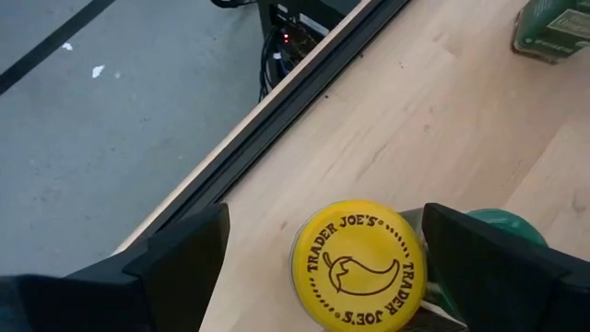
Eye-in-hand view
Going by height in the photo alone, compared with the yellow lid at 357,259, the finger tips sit higher.
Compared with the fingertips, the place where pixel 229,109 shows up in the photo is higher.
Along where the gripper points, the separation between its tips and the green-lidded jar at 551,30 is 145 millimetres.
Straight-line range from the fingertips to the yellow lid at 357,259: 18 millimetres.
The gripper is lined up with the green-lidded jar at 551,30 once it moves 178 millimetres to the right and 77 millimetres up.
